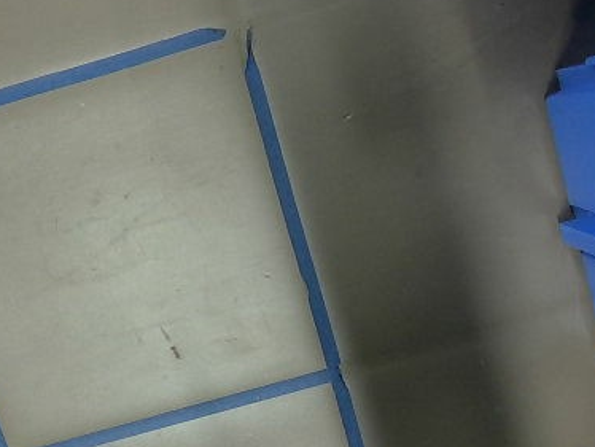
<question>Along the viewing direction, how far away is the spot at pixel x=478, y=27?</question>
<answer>47.0 centimetres.</answer>
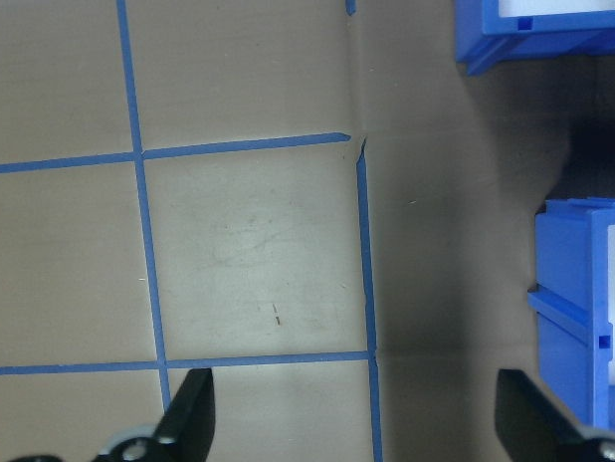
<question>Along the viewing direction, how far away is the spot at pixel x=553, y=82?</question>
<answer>46.1 centimetres.</answer>
